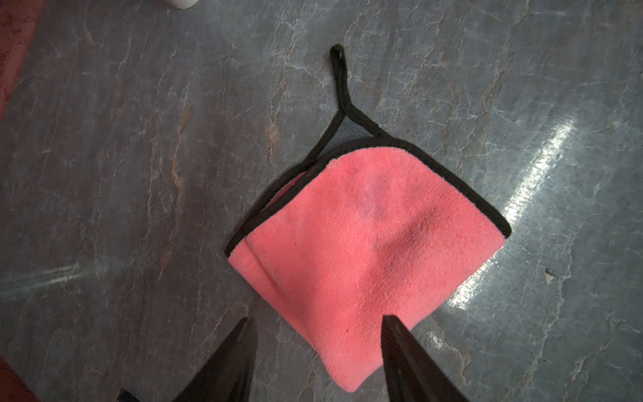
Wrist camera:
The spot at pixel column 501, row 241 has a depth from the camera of 15.3 cm.
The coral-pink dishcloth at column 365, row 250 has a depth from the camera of 18.2 cm.
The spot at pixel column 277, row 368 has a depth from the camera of 20.6 cm.
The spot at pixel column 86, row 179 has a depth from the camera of 26.1 cm.
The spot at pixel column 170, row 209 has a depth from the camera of 23.5 cm.
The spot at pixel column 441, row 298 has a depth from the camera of 16.1 cm.
